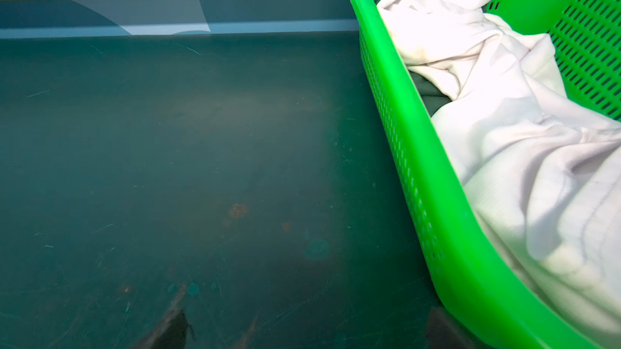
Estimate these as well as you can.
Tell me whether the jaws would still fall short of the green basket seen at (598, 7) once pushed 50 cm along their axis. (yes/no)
no
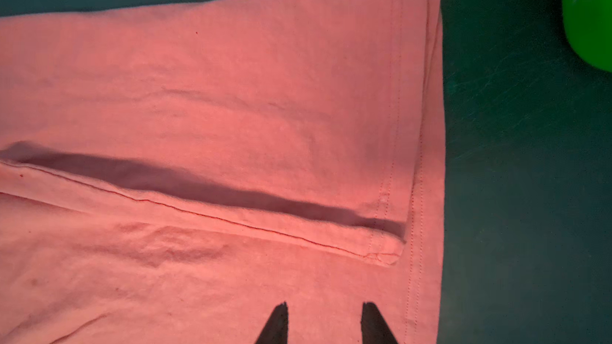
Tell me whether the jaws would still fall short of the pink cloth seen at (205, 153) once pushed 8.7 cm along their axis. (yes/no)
yes
